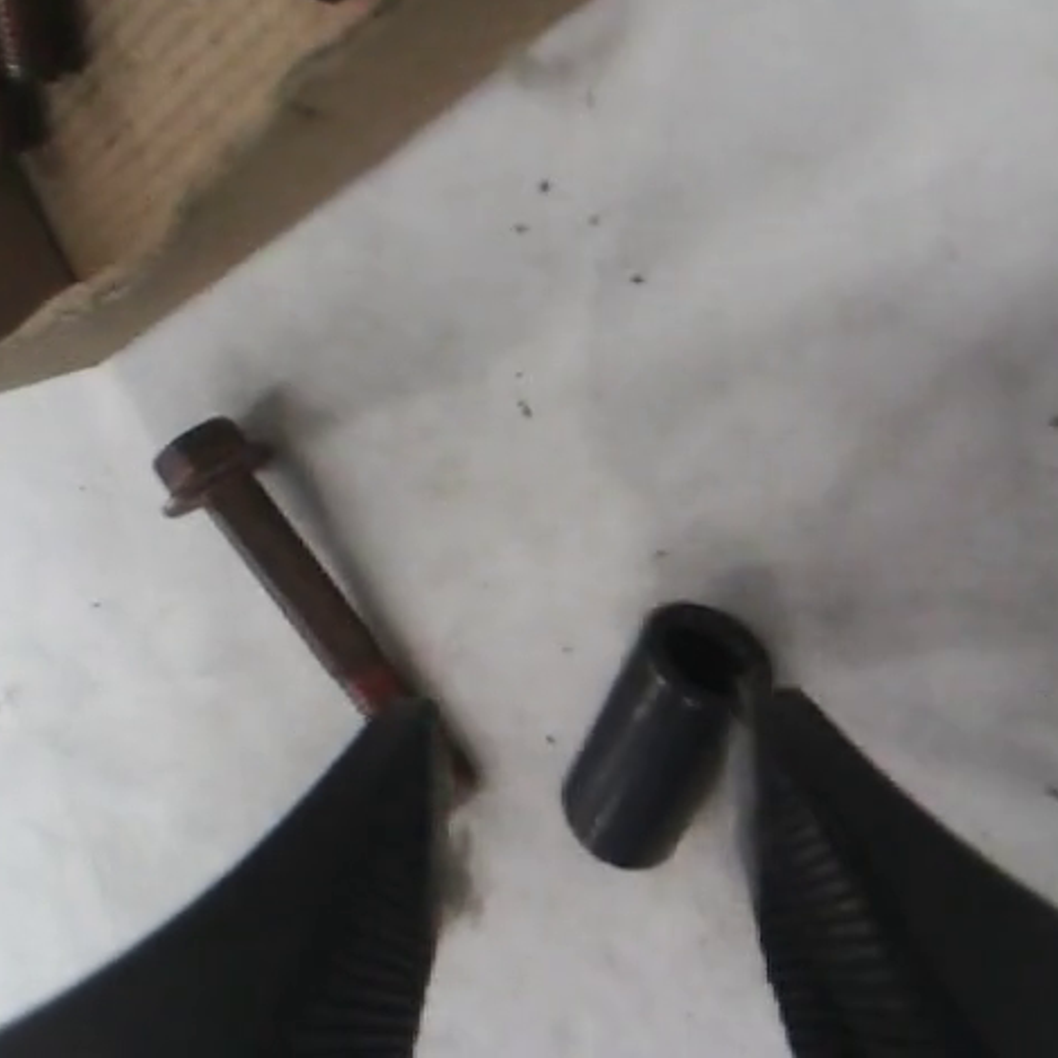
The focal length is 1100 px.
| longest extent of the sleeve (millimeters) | 37 |
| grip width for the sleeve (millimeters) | 17 |
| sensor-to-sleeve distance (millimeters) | 137 |
